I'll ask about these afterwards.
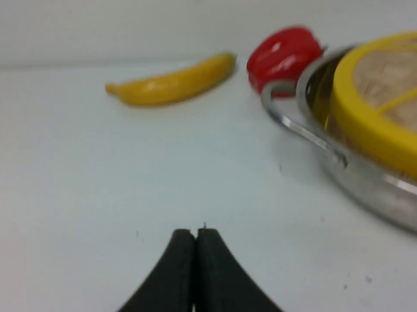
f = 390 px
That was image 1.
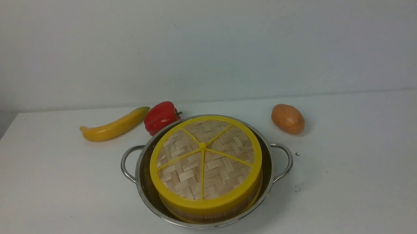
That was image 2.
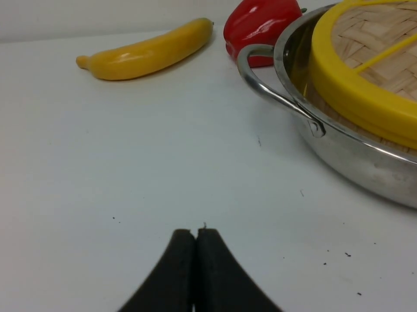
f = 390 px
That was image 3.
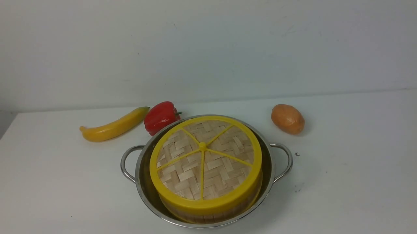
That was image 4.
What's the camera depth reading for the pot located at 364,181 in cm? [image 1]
28.3 centimetres
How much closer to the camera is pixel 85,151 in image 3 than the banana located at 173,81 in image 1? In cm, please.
11.4 centimetres
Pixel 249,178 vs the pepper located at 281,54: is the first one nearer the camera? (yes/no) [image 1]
yes
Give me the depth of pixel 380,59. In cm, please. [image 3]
29.3 centimetres
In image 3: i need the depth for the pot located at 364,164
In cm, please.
26.9 centimetres
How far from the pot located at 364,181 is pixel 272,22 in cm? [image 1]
35.0 centimetres
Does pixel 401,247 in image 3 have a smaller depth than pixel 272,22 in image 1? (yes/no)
yes
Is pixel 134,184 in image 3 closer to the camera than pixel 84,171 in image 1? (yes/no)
yes
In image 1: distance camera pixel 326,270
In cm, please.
27.8 centimetres
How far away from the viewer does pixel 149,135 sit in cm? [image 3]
37.7 centimetres
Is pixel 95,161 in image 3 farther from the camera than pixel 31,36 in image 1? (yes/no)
no
